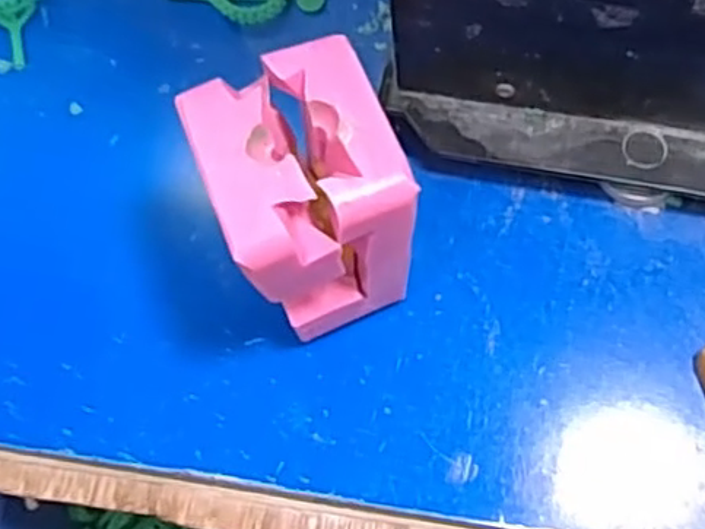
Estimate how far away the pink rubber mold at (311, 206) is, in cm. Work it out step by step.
Edges: (263, 55), (378, 310)
Physical size ≈ 6.9 cm
Size in the image = √((378 − 263)² + (310 − 55)²) = 280 px
Focal length ≈ 840 px
Depth = focal length × physical size ÷ size in the image = 840 × 6.9 ÷ 280 = 20.7 cm
